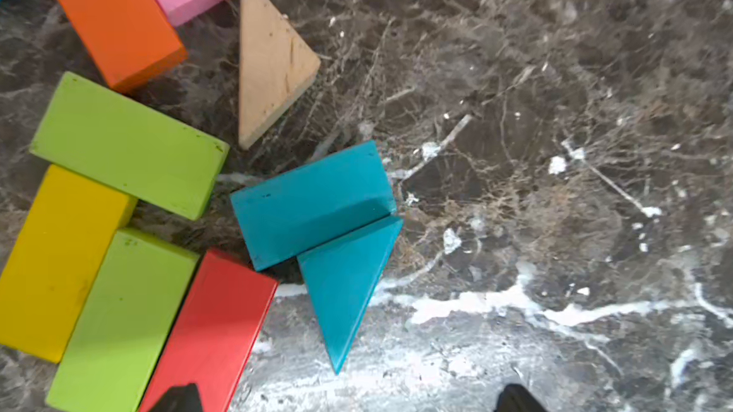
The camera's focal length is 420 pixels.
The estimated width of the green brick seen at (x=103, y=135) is 3 cm.
